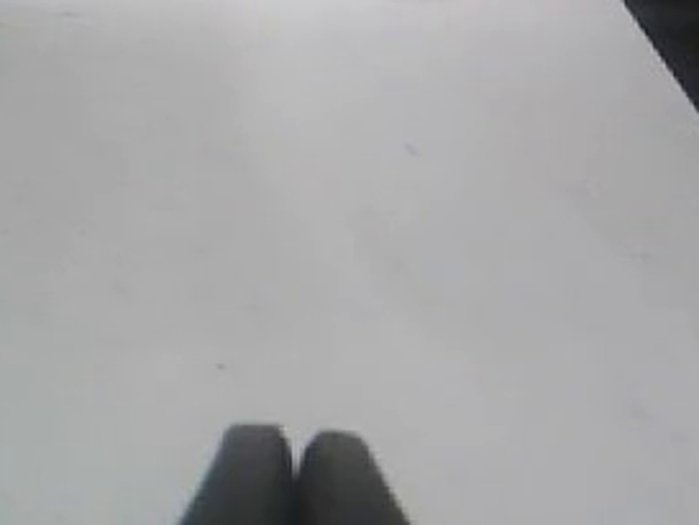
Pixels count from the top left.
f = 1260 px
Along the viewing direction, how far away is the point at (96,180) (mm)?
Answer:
Around 394 millimetres.
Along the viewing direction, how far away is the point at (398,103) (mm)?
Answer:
Around 457 millimetres.
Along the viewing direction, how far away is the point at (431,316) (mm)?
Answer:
Around 370 millimetres.
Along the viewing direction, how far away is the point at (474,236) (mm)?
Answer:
Around 403 millimetres.
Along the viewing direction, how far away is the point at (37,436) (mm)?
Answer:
Around 313 millimetres.
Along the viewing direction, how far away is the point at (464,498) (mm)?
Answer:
Around 320 millimetres.
